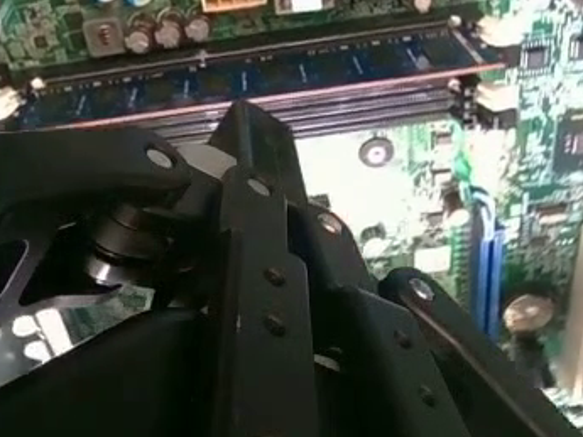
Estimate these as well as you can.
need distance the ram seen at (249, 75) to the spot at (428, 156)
80 millimeters.
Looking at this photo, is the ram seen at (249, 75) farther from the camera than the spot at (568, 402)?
No.
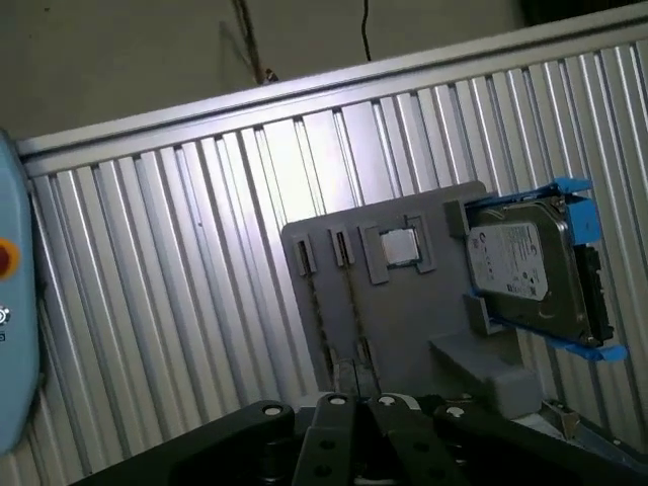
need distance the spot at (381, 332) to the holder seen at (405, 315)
29 millimeters.
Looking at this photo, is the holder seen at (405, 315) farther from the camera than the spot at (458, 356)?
Yes.
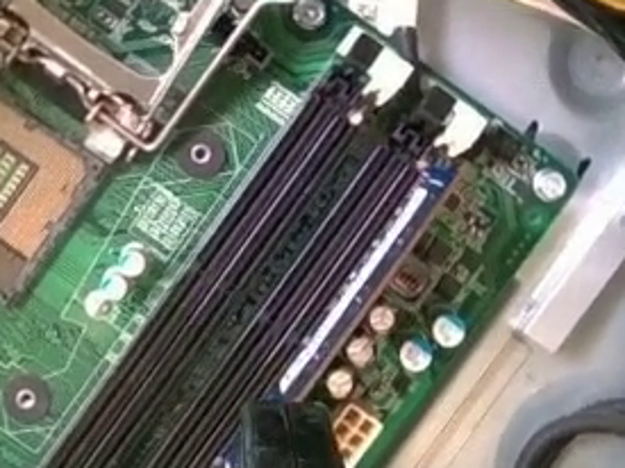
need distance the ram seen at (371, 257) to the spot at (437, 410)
53 millimeters.
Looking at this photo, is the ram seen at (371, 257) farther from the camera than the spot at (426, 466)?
No.
